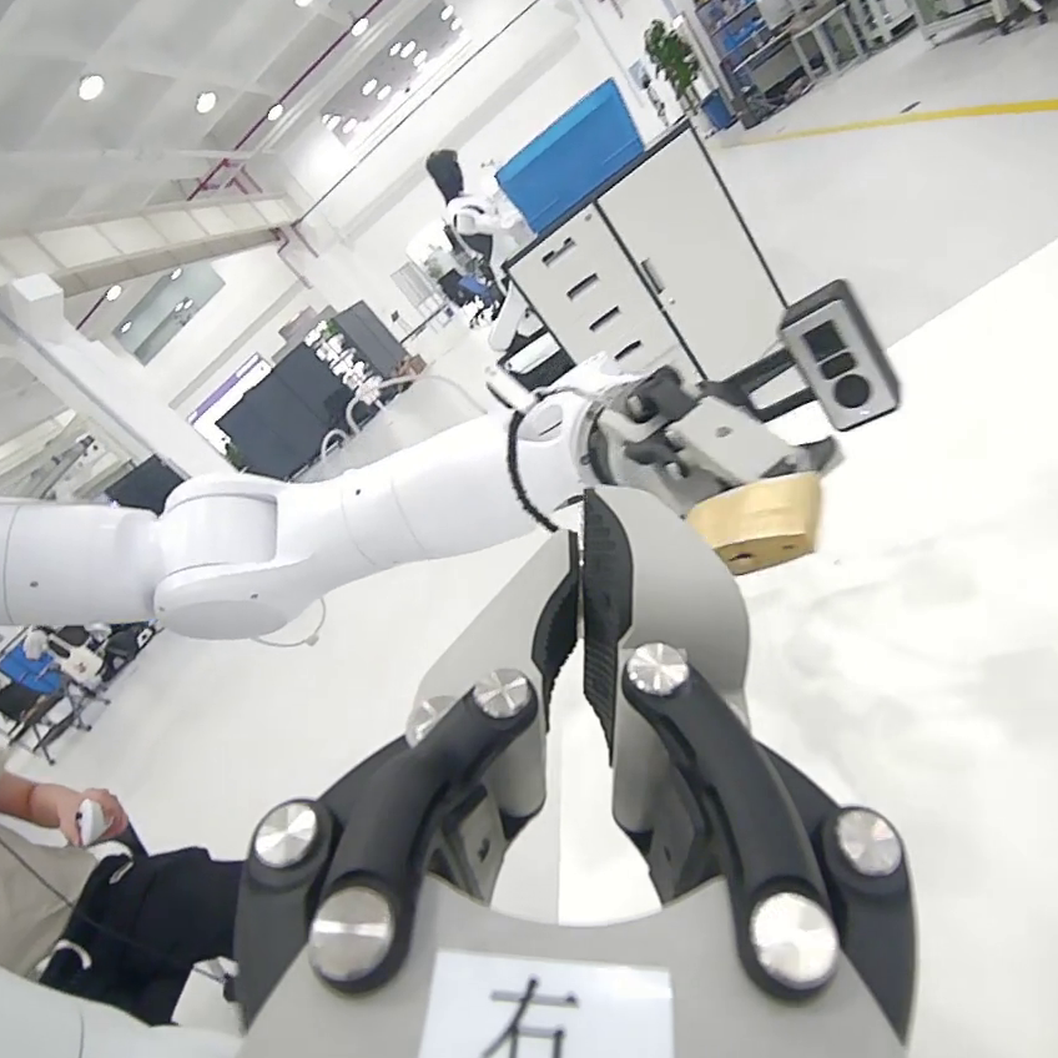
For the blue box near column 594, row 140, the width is 0.8 feet.
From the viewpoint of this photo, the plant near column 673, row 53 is 17.4 feet away.
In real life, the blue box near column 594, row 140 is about 1.4 feet long.
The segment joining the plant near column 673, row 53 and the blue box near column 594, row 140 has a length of 16.0 feet.
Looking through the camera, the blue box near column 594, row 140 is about 5.9 feet away.
